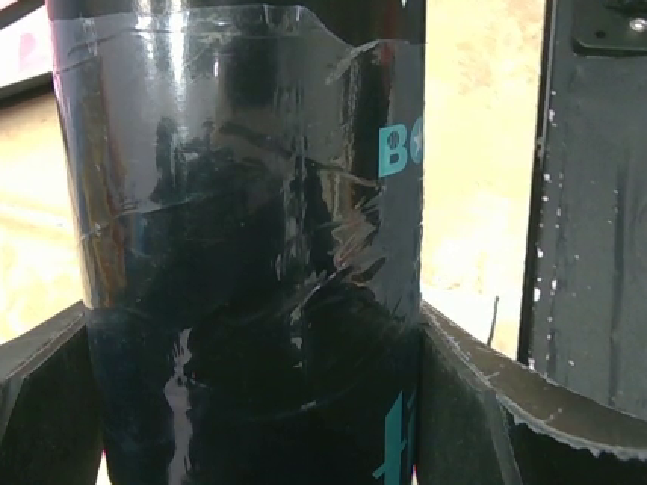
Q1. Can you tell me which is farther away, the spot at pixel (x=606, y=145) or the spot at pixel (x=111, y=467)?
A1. spot at pixel (x=606, y=145)

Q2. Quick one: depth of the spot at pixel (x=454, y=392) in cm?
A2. 10.3

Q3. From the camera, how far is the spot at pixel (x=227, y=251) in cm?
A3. 8.5

